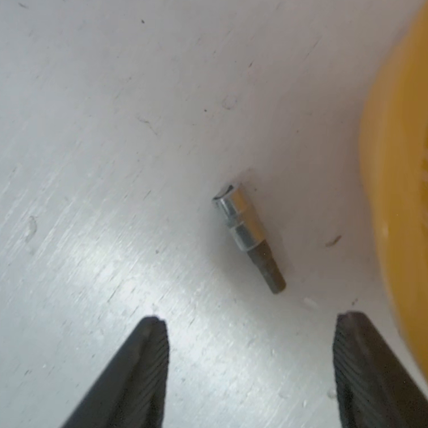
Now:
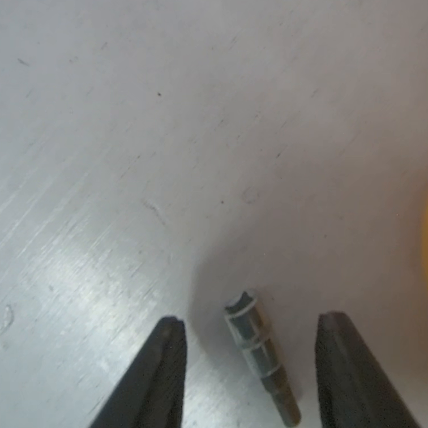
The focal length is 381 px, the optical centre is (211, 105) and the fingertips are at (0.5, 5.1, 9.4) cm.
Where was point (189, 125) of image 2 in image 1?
[171, 46]
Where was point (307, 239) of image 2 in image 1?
[281, 135]
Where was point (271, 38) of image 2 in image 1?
out of view
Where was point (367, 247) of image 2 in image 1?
[334, 138]
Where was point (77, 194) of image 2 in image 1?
[80, 116]
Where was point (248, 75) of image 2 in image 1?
out of view
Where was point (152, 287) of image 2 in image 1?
[151, 189]
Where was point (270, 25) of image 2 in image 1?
out of view
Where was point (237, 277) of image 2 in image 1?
[223, 173]
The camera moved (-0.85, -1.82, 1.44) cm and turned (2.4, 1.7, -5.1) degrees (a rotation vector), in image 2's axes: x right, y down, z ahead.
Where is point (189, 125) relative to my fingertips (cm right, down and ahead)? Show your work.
Same point in image 1: (171, 46)
Lens distortion: small, but non-square pixels can throw off triangulation
Depth by eye ≈ 10.2 cm
Right of the camera = (x - centre x) × depth / focal length = (189 - 211) × 10.2 / 381 = -0.6 cm
Down from the camera = (y - centre y) × depth / focal length = (125 - 105) × 10.2 / 381 = 0.5 cm
From the fingertips = (right, down, depth) - fingertips = (-0.6, 0.5, 10.2) - (0.5, 5.1, 9.4) = (-1.1, -4.6, 0.8) cm
If I closed now, would that point be between the fingertips? no
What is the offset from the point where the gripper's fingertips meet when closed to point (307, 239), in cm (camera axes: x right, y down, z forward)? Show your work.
Same point in image 1: (281, 135)
Lens distortion: small
With the camera's turn undone = (281, 135) rotated by (-2.4, -1.7, 5.1) degrees = (266, 157)
Shift in y = 157 - 239 = -82 px
Pixels from centre = 157 - 105 = 52 px
Depth = (focal length × move down - pixels from centre × move ahead) / shift = (381 × (-1.82) - 52 × 1.44) / (-82) = (-693.42 - 74.88) / (-82) = -768.3 / (-82) = 9.4 cm
Right of the camera ≈ 2.4 cm
Down from the camera ≈ 3.1 cm
From the fingertips = (right, down, depth) - fingertips = (2.4, 3.1, 9.4) - (0.5, 5.1, 9.4) = (1.9, -2.0, 0.0) cm
If I closed now, would that point be between the fingertips? no
